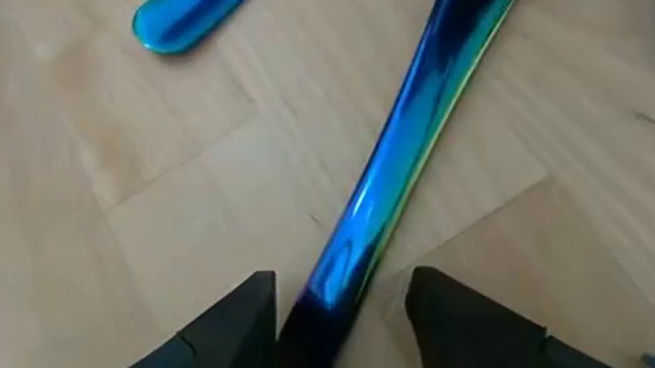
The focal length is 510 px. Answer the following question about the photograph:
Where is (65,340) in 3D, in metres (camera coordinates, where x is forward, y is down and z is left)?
(0.111, 0.035, 0.059)

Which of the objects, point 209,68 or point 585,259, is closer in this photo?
point 585,259

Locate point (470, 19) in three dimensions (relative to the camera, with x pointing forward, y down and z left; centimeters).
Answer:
(11.1, -3.5, -3.1)

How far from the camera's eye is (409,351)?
0.099m

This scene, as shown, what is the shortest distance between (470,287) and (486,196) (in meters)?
0.019

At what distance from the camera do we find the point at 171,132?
0.119m

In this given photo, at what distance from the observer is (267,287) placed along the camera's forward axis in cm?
9.2

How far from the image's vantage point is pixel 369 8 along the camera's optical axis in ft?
0.387

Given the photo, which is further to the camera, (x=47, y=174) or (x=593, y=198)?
(x=47, y=174)

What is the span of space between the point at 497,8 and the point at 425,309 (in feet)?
0.214

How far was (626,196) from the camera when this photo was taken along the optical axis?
0.099 m

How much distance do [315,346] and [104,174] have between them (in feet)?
0.212

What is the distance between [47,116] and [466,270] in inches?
4.20

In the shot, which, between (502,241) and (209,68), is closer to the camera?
(502,241)

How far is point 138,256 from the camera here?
4.44 inches

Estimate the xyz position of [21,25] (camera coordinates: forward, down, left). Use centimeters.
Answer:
(13.4, -4.2, 8.2)

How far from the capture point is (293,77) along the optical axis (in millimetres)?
117

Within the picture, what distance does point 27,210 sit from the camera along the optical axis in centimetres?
12.0

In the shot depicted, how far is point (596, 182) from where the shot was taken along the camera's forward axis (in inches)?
3.96

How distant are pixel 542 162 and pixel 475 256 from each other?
0.023 metres
